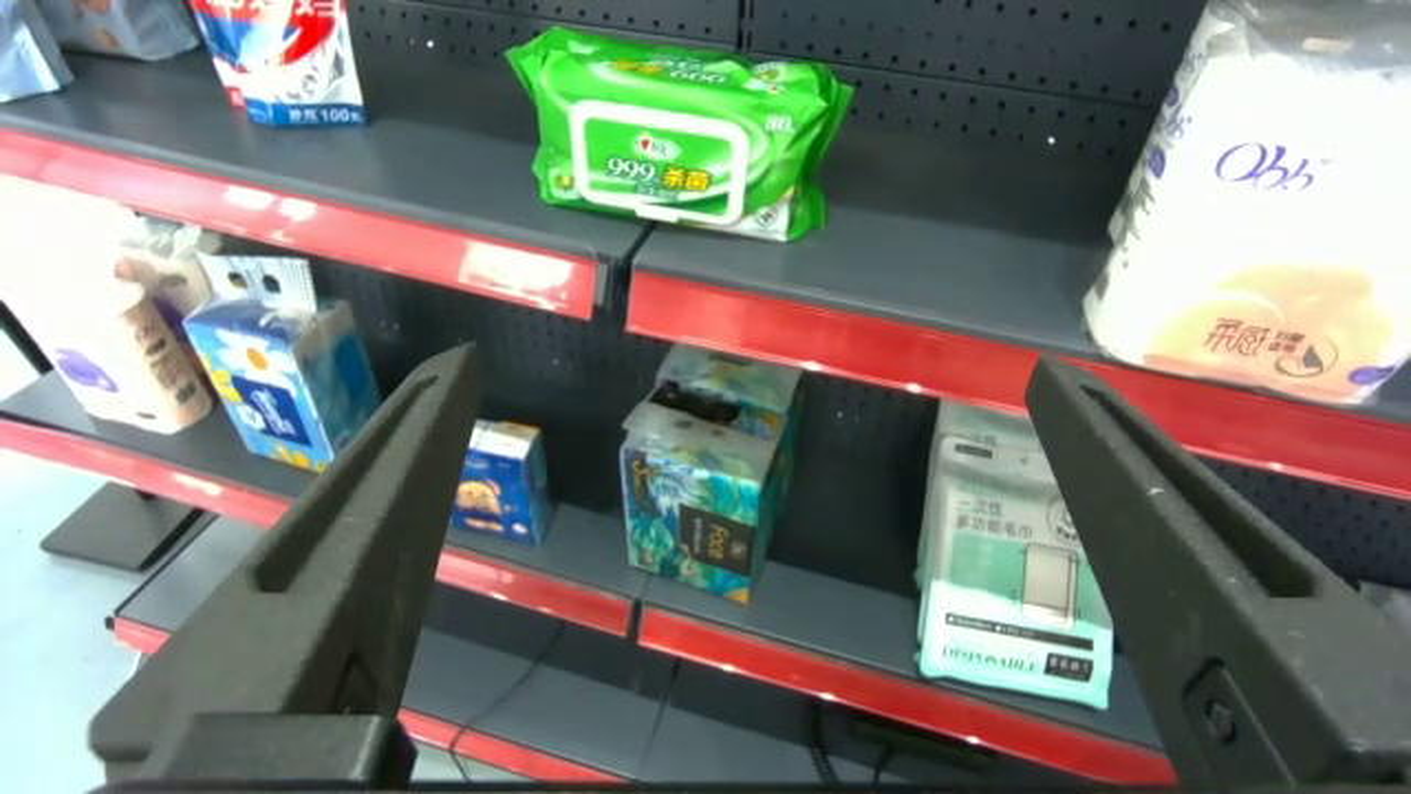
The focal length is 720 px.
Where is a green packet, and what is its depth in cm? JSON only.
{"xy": [688, 133], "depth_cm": 43.7}
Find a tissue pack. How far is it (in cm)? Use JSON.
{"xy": [501, 492], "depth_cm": 69.1}
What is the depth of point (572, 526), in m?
0.763
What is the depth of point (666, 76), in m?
0.441
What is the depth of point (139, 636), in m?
0.987
